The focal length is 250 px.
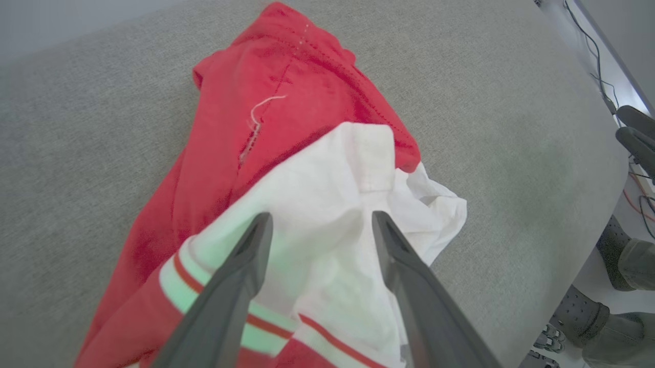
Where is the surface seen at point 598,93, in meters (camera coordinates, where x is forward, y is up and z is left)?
(0.380, 0.135, -0.444)

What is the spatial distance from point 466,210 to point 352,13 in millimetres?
237

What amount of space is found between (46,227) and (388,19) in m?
0.354

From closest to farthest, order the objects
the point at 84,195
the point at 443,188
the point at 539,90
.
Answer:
1. the point at 84,195
2. the point at 443,188
3. the point at 539,90

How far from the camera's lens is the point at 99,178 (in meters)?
0.174

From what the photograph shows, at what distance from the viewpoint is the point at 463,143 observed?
0.253 metres

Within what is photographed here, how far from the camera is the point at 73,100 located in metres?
0.189

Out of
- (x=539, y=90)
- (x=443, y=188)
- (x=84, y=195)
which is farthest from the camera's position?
(x=539, y=90)

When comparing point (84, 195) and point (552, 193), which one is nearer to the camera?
point (84, 195)

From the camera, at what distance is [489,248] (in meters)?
0.239

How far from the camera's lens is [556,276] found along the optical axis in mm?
267

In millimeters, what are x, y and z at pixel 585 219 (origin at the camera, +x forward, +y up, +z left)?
(297, -54, -325)

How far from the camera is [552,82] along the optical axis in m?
0.338

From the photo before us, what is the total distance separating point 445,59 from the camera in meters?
0.279

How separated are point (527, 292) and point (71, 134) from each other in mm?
433

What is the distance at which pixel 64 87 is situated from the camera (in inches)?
7.53

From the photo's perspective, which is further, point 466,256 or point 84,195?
point 466,256

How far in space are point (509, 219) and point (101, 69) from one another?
1.333 feet

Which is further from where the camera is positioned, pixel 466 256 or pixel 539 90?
pixel 539 90

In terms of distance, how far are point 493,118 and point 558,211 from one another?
5.40 inches

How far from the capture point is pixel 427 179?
0.221m

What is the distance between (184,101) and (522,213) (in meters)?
0.346

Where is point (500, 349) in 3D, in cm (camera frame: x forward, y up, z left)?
(22.6, -16.5, -16.4)
